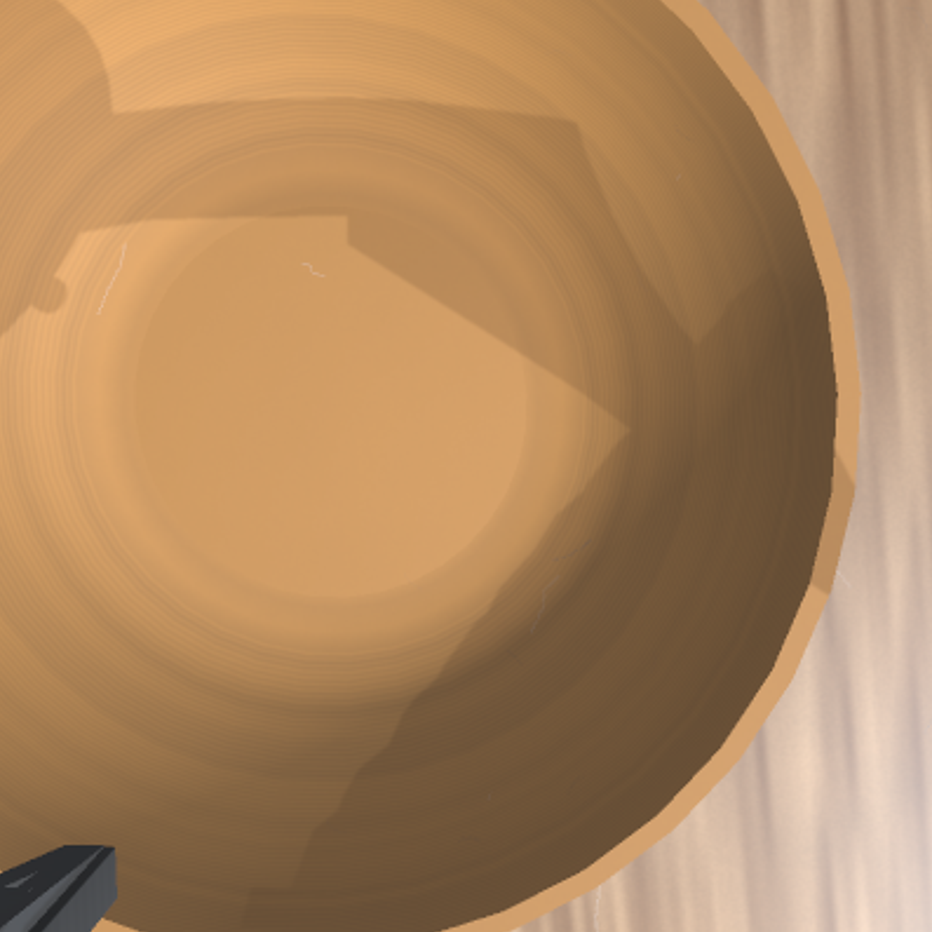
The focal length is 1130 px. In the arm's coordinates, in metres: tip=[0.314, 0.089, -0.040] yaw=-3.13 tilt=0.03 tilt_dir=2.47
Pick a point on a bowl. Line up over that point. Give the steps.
Bowl: at (299, 407)
Where the gripper would land: (616, 701)
Error right in the picture ~ -0.051 m
Error up in the picture ~ 0.043 m
Picture right, in the arm's axes = (cos(yaw), sin(yaw)) = (cos(-3.13), sin(-3.13)) = (-1.000, -0.012)
Picture up, in the arm's axes = (-sin(yaw), cos(yaw)) = (0.012, -1.000)
Move = error right * picture right + error up * picture up = -0.051 * (-1.000, -0.012) + 0.043 * (0.012, -1.000) = (0.052, -0.042) m
Target = tip + move = (0.314, 0.089) + (0.052, -0.042) = (0.366, 0.047) m
Distance to move = sqrt(0.052**2 + (-0.042)**2) = 0.067 m
Already lined up (within 0.02 m)? 0.067 >= 0.02, so no
